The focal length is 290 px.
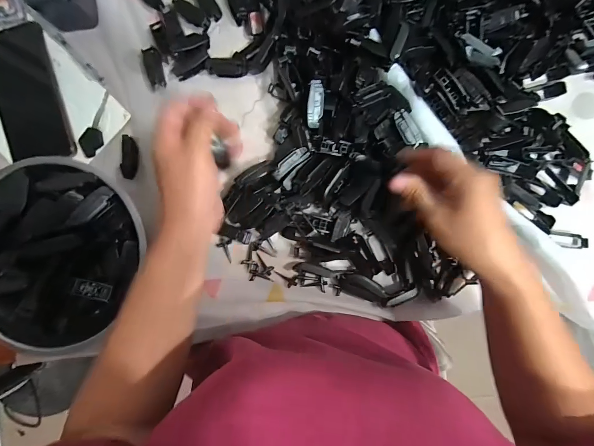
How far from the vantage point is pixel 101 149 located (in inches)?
13.99

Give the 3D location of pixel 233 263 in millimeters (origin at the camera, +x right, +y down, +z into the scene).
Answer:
(-77, 50, 353)

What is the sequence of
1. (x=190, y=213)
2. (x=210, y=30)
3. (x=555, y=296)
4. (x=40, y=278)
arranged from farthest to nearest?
(x=210, y=30)
(x=555, y=296)
(x=40, y=278)
(x=190, y=213)

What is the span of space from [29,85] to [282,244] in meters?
0.365

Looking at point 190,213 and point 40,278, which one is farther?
point 40,278

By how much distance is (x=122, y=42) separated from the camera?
1.168 feet

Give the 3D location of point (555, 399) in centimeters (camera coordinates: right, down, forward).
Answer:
(20.5, 14.0, 23.0)

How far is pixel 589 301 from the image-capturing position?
0.288m

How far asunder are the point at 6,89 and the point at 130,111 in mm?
152

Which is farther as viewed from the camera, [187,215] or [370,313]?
[370,313]

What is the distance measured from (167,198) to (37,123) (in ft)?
0.903

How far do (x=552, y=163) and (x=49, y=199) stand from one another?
0.547 m

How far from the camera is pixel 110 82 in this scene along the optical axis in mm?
356

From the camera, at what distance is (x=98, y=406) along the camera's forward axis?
22.7cm

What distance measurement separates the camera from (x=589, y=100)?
0.336 m

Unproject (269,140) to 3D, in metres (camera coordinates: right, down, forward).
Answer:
(-0.034, -0.104, 0.365)

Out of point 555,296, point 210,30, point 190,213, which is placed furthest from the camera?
point 210,30

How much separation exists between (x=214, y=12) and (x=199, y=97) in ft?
0.562

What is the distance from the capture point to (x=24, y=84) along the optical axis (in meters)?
0.353

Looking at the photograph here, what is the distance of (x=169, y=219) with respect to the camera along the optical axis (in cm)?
23.6

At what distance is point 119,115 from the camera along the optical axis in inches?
14.04

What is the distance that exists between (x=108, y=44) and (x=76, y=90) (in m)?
0.069

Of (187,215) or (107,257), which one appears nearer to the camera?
(187,215)
